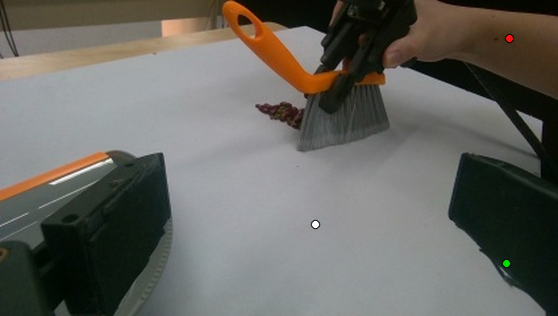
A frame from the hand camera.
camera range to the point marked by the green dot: 0.076 metres
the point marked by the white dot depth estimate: 0.225 metres
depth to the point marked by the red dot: 0.296 metres
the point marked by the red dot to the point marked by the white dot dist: 0.286 metres
